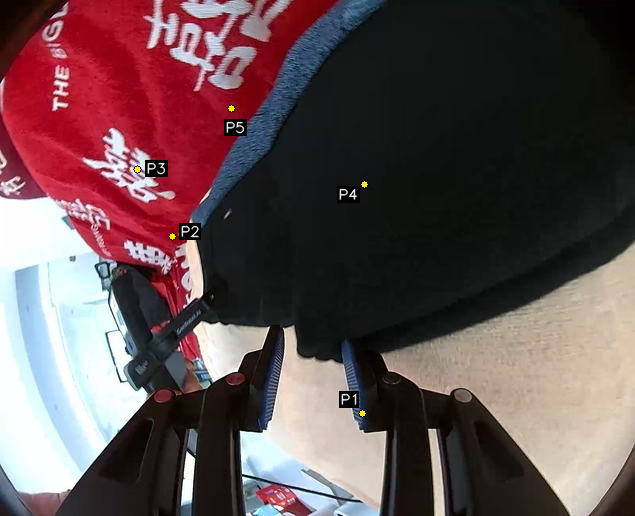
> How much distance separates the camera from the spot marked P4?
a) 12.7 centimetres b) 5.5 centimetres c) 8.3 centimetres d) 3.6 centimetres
a
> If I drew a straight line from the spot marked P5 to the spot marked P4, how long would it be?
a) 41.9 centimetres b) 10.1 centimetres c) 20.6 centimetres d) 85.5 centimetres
c
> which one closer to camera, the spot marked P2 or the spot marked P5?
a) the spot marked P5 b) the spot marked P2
a
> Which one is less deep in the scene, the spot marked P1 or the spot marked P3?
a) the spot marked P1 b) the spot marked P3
a
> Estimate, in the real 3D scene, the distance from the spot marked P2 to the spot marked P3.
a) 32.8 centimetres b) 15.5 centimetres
a
